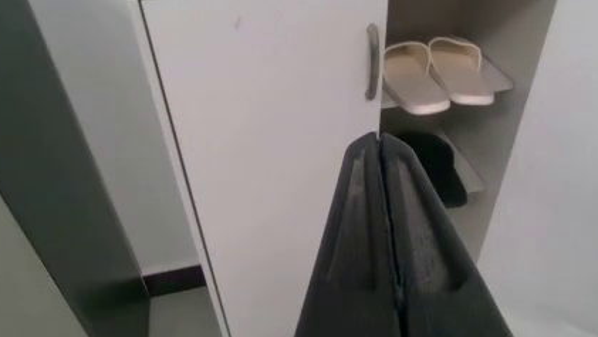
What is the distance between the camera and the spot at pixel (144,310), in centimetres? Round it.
~94 cm
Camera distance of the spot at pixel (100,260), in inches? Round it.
~29 in
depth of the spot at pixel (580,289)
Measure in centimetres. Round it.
~70 cm
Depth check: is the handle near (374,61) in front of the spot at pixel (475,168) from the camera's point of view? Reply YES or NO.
YES
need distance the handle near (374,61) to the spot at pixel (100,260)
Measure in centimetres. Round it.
~52 cm
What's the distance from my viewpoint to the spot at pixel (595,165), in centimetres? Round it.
~58 cm
